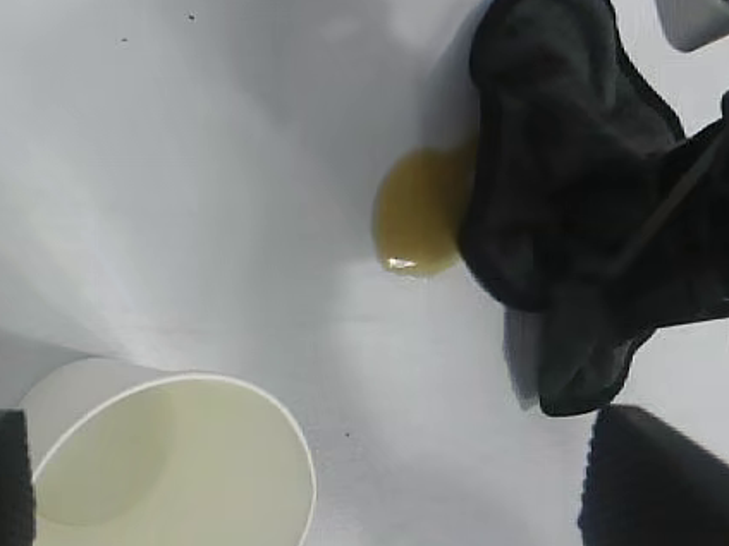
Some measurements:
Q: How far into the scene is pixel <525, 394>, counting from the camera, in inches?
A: 14.2 in.
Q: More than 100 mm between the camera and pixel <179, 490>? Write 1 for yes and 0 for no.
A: 1
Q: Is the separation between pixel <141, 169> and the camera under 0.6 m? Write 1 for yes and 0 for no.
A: 1
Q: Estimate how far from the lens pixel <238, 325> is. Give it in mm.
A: 293 mm.
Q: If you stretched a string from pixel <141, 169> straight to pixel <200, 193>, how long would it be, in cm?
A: 2.1 cm.
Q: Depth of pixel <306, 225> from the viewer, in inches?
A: 12.0 in.
